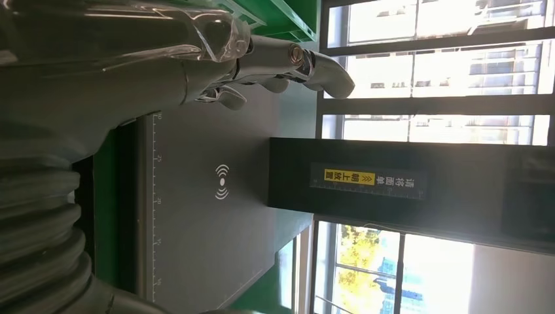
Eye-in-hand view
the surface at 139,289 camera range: 31.8 cm
